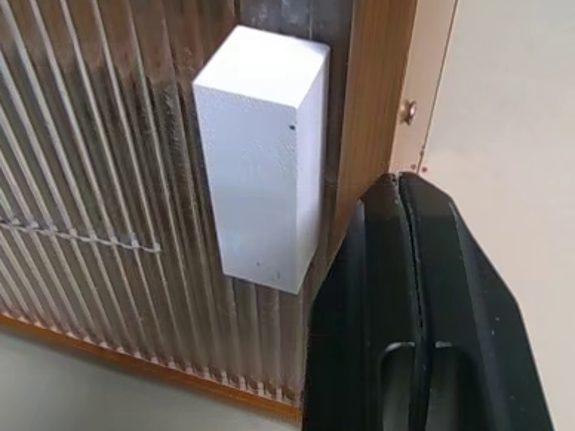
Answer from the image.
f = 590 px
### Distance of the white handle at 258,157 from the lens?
9cm

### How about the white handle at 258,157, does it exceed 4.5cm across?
no

